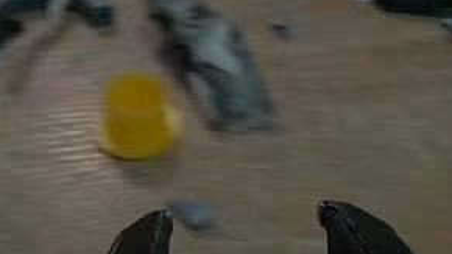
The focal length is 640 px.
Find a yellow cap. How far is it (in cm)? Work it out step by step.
Location: (137, 114)
Edge pixels: (141, 74), (141, 161)
Apparent size = 161 - 74 = 87 px
Physical size ≈ 3.0 cm
Depth = focal length * physical size / apparent size = 640 * 3.0 / 87 = 22.1 cm
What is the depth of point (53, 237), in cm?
19.8
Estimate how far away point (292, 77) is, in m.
0.25
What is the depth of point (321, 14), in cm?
27.8
